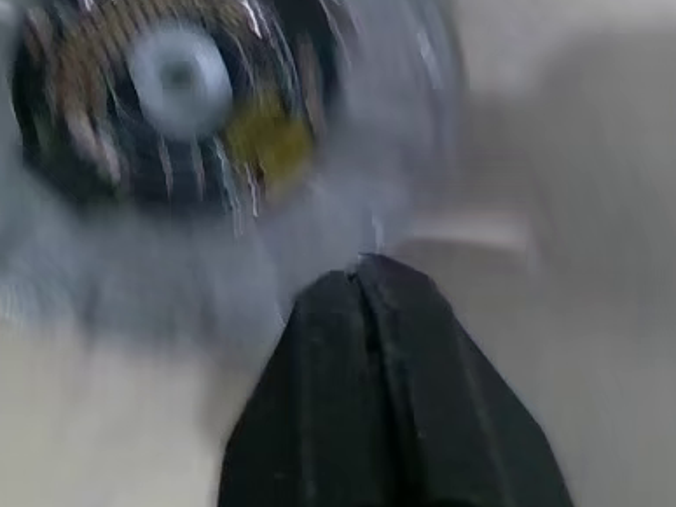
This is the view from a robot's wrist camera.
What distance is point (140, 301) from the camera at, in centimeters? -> 10.9cm
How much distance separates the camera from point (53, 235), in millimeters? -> 108mm
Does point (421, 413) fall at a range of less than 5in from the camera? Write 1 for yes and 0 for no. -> 1
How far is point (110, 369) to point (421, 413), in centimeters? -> 6.7cm
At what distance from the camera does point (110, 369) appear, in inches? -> 4.5in
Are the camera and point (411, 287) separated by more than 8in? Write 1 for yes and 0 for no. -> 0
